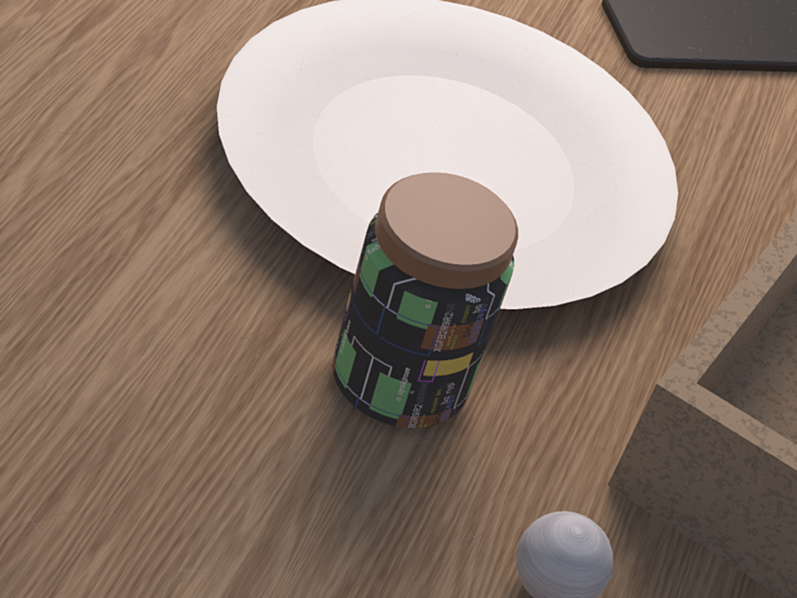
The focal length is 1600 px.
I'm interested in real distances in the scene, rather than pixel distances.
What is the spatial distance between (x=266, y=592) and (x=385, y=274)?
148 millimetres

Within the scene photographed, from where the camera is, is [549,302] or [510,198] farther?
[510,198]

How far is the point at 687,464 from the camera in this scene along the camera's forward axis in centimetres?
73.8

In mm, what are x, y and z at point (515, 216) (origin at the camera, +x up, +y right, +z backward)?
(46, 65, -893)

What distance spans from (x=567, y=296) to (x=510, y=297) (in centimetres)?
3.1

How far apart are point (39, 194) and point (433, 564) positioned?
0.949 feet

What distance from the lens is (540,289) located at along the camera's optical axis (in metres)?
0.837

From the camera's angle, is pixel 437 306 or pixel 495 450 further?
pixel 495 450

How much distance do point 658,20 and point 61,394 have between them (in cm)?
50.6

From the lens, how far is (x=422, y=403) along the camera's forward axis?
0.754 metres

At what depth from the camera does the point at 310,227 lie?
0.833 m

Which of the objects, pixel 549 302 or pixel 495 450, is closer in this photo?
pixel 495 450

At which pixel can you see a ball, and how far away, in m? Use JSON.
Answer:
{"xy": [564, 557], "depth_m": 0.689}

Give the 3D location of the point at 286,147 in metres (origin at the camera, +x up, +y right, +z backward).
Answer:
(0.084, -0.062, -0.886)

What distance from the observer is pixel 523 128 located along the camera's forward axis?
37.43 inches

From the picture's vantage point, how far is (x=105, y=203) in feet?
2.751

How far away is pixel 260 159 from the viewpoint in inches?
34.03

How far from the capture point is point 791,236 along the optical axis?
81.7 cm
